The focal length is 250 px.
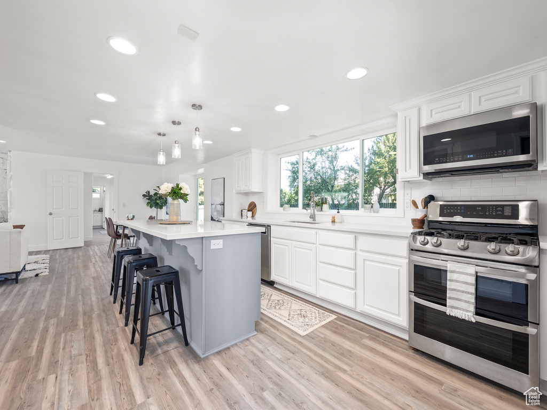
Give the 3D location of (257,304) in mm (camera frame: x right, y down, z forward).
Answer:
(-149, 941, 2361)

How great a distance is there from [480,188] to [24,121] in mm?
5338

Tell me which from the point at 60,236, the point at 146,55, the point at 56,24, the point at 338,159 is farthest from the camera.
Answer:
the point at 60,236

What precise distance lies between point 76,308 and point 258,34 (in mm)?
3332

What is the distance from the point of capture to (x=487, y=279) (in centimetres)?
169

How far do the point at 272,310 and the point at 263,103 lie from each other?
2.28m

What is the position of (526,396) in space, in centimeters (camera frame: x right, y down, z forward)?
(157, 119, 155)

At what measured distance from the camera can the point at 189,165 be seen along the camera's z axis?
6879mm

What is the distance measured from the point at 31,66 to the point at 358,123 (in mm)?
3180

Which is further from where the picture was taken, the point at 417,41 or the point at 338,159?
the point at 338,159

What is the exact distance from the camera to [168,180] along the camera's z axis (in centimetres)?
777

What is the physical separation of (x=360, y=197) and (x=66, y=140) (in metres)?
4.94

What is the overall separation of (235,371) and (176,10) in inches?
90.7

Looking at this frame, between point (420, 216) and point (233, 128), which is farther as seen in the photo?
point (233, 128)

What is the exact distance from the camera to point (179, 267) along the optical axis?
2.35m

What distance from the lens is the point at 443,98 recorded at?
2.25 metres

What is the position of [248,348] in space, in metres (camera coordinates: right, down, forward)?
(-0.21, 1.20, 2.09)

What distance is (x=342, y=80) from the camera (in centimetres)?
209

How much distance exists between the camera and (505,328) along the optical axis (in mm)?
1622

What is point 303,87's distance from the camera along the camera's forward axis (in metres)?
2.24

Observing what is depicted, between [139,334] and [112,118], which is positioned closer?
[139,334]

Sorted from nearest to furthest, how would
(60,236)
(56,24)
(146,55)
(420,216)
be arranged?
(56,24) → (146,55) → (420,216) → (60,236)

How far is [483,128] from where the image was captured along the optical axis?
198 centimetres
